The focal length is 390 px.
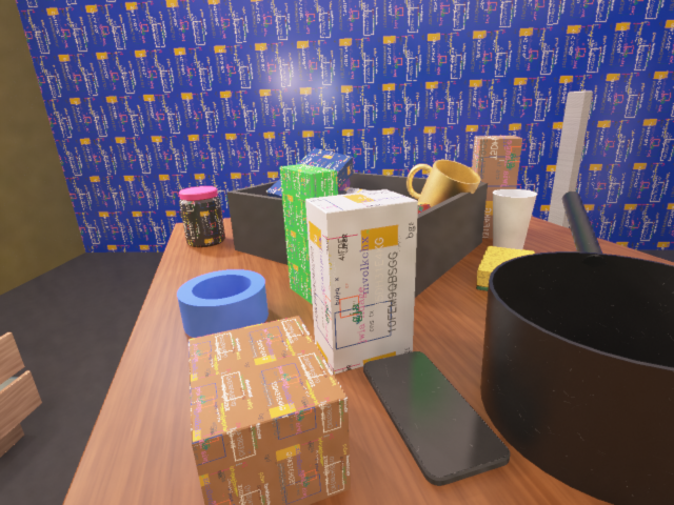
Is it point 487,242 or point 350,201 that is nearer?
point 350,201

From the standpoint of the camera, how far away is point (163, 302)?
58.0 centimetres

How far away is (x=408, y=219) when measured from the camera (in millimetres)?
380

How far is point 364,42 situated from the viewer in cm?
260.5

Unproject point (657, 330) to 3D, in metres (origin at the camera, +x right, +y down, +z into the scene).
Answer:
(0.311, 0.076, 0.375)

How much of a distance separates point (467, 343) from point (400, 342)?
0.281ft

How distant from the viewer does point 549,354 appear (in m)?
0.26

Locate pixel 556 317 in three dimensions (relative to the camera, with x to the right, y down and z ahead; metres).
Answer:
(0.239, 0.070, 0.421)

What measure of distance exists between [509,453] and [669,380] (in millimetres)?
126

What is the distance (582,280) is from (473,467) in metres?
0.23

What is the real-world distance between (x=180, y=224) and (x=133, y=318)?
1519mm

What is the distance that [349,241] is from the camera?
14.31 inches

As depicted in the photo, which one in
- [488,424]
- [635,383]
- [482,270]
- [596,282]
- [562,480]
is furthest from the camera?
[482,270]

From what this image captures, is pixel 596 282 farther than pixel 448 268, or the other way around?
pixel 448 268

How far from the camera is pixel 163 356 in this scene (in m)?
0.45

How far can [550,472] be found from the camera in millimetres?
288

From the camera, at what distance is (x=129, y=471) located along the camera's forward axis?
30.5 cm
